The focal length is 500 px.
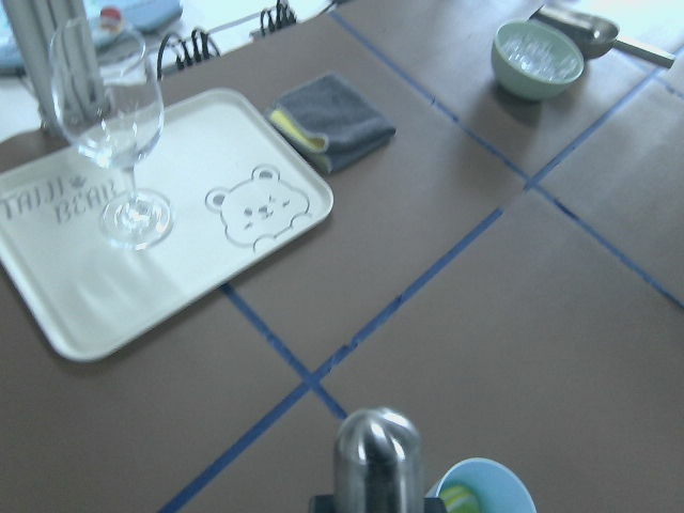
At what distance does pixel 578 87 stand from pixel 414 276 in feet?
1.59

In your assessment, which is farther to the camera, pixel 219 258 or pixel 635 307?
pixel 635 307

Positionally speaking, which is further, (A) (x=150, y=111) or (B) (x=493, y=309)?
(B) (x=493, y=309)

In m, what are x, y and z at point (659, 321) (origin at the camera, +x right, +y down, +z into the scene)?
(0.365, 0.071, 0.569)

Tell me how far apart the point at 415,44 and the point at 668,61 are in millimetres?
458

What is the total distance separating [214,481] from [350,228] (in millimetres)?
289

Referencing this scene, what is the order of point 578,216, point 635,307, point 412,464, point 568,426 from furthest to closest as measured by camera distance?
point 578,216, point 635,307, point 568,426, point 412,464

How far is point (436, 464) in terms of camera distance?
1.430ft

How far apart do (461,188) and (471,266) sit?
0.376 ft

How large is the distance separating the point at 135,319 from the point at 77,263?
0.271 ft

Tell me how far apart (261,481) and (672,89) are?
0.90 meters

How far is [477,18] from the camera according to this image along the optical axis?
83.6 cm

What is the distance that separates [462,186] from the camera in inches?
24.59

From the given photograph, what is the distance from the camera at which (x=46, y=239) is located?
0.48 meters

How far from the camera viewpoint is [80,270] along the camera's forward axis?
468 millimetres

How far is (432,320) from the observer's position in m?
0.51

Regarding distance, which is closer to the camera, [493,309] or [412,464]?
[412,464]

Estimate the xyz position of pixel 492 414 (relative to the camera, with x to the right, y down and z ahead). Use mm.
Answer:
(142, 147, 471)

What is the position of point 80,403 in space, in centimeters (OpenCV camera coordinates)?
(-21.5, 11.8, 40.8)

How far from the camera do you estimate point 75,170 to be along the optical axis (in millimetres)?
523

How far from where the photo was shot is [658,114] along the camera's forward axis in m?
0.79

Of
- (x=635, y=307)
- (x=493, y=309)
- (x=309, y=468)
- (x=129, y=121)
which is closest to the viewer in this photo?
(x=129, y=121)

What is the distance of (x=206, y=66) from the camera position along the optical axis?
650 millimetres
